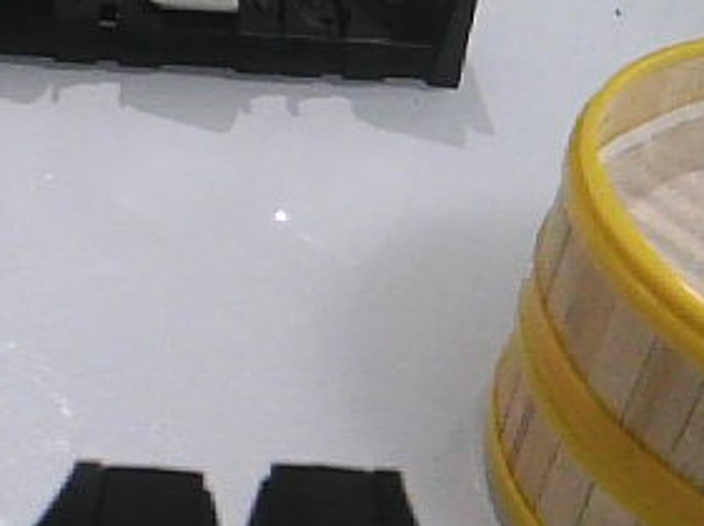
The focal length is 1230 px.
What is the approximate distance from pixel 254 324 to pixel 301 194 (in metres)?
0.098

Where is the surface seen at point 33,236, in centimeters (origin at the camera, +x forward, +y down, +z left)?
(52.3, -1.2, 13.8)

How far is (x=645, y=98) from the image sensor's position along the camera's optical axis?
0.448 metres

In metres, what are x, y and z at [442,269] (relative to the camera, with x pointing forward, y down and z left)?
(0.546, 0.003, -0.039)

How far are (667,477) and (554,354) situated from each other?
0.055m

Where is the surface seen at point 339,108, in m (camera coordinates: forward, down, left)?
(0.642, -0.080, 0.007)

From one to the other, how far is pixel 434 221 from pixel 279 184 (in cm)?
7.5

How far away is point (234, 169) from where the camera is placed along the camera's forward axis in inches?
23.09

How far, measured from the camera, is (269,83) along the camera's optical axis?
652mm

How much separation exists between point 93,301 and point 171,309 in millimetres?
32

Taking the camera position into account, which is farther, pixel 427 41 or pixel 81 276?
pixel 427 41

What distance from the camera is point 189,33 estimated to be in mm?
639

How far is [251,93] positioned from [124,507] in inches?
21.65

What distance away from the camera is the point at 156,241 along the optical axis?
1.749 feet

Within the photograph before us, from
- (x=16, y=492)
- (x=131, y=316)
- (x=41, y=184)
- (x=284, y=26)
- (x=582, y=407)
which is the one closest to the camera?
(x=582, y=407)

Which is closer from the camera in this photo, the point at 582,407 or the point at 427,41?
the point at 582,407

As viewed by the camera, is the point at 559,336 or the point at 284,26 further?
the point at 284,26

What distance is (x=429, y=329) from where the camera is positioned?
0.513 metres

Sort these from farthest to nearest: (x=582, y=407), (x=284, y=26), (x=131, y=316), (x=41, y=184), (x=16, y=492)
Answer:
(x=284, y=26) > (x=41, y=184) > (x=131, y=316) > (x=16, y=492) > (x=582, y=407)

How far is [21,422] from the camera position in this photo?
0.437 m

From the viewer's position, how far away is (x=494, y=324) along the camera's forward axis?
0.522m

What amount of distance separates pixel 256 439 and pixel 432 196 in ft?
0.612

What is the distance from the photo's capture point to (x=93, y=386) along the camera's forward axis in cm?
45.6
